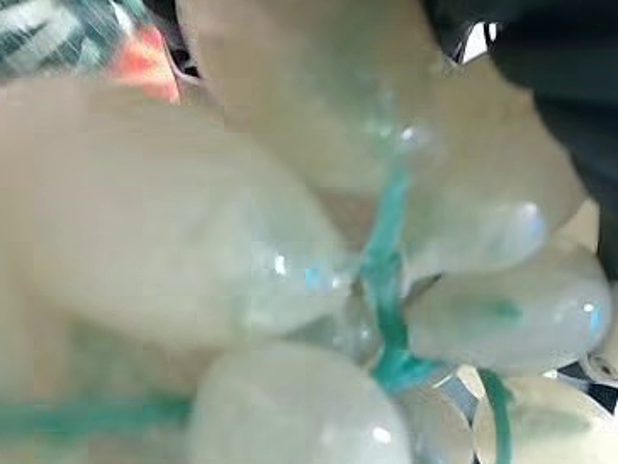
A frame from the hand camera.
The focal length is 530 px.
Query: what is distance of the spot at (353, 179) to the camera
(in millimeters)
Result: about 65 millimeters
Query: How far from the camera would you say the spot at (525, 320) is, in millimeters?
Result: about 72 millimeters
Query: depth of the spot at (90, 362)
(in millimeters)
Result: about 65 millimeters
